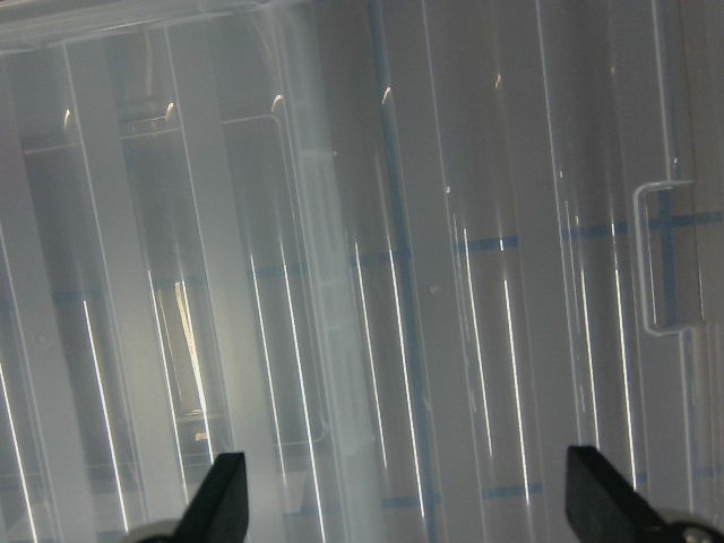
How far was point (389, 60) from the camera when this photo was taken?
0.459 metres

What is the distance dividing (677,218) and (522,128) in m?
0.161

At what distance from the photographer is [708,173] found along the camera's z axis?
0.462m

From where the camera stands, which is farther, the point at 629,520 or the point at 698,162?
the point at 698,162

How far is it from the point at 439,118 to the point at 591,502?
1.269ft

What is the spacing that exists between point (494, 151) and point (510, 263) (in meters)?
0.101

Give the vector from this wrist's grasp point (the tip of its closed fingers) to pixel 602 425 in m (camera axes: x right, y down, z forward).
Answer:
(0.211, 0.087, 0.332)

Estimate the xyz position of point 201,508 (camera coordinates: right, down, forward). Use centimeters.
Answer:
(-3.6, 5.2, 11.6)

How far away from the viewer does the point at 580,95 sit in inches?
18.05

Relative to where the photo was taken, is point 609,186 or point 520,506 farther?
point 520,506

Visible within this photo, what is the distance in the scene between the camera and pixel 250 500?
49.0 cm

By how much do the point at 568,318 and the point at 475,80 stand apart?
0.750 feet

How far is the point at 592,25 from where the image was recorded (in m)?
0.451

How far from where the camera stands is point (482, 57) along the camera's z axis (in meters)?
0.457

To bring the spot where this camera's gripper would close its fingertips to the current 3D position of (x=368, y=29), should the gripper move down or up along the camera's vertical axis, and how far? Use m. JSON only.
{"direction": "up", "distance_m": 0.267}

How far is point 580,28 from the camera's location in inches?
17.78

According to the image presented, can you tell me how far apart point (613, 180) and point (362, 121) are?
0.750 feet

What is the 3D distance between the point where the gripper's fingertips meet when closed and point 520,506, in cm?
40.7

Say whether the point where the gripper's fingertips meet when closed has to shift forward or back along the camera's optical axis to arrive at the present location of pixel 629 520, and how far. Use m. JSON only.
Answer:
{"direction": "back", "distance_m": 0.051}

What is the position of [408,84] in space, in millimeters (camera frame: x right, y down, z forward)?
(39, -164, 461)

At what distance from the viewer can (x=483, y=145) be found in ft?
1.529

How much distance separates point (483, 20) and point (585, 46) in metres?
0.091

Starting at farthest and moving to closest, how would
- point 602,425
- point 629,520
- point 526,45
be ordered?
point 602,425 > point 526,45 > point 629,520

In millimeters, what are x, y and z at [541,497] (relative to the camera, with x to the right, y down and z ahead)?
(169, 216, 503)

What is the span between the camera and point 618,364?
0.484 meters

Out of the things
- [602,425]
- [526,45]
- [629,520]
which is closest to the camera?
[629,520]

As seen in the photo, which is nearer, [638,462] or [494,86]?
[494,86]
